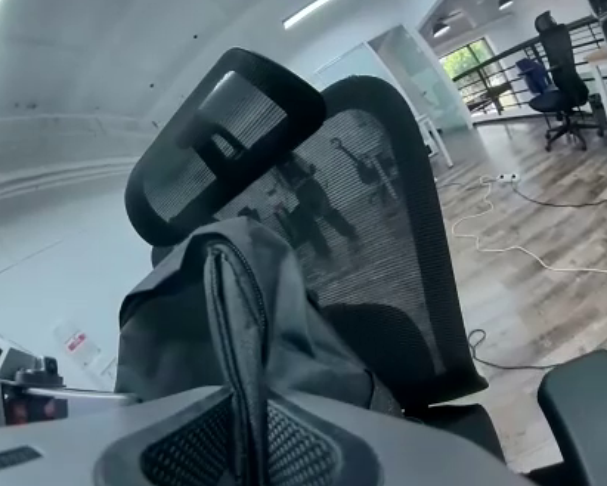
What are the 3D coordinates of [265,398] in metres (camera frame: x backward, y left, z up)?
(-0.084, 0.015, -0.069)

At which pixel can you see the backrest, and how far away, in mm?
(378, 206), 303 mm

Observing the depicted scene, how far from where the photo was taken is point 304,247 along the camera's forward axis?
0.344m

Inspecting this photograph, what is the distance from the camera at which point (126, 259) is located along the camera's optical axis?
2315 mm

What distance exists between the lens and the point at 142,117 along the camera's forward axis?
3.196m

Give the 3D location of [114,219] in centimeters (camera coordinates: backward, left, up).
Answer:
(-242.7, 255.3, 42.5)

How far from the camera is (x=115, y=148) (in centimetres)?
265.8

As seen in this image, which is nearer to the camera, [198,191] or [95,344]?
[198,191]

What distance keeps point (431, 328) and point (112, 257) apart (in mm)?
3125

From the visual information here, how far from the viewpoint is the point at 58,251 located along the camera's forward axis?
154.4cm

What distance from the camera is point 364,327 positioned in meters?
0.338

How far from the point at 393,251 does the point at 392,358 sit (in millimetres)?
176

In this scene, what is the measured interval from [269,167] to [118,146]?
3.951m

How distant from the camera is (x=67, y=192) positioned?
191.8cm

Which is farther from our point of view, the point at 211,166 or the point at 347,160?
the point at 211,166

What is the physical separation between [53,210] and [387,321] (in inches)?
131.82

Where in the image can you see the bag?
(172, 330)

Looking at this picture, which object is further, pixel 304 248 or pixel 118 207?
pixel 118 207

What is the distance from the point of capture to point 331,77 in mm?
3849
